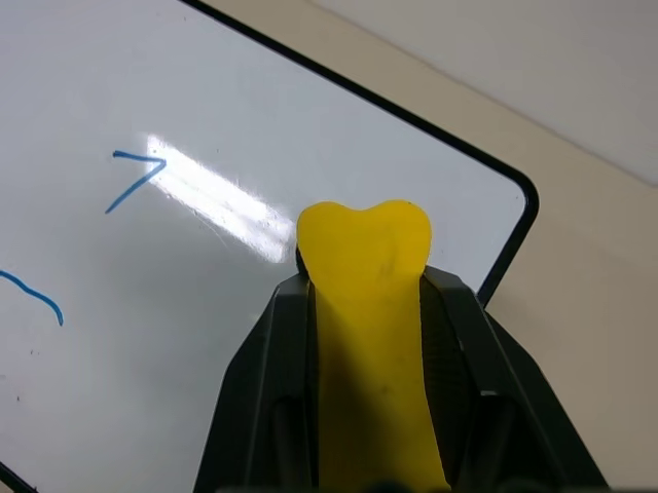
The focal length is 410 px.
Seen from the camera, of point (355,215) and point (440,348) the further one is point (355,215).
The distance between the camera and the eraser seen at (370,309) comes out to nine centimetres.
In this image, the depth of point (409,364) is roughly nine centimetres.
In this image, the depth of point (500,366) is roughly six centimetres.
